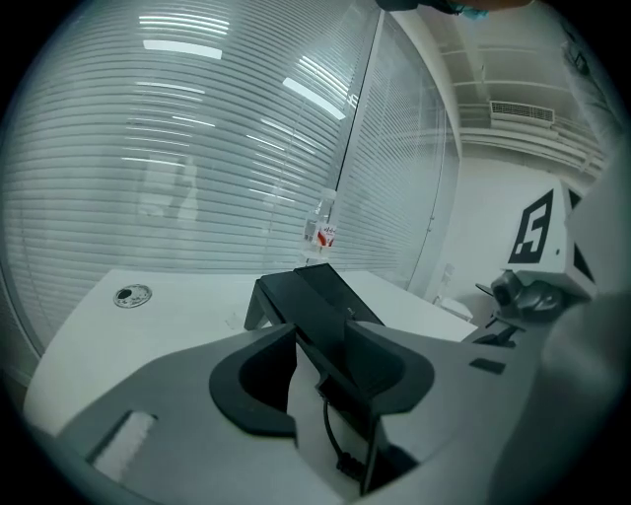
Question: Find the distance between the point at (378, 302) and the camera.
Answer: That's 14.5 inches.

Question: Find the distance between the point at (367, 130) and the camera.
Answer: That's 17.2 inches.

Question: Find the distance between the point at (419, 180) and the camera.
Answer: That's 30.1 inches.

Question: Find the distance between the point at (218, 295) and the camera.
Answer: That's 9.5 inches.

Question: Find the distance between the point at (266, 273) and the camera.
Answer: That's 16.1 inches.

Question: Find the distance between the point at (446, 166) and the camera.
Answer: That's 41.6 inches.

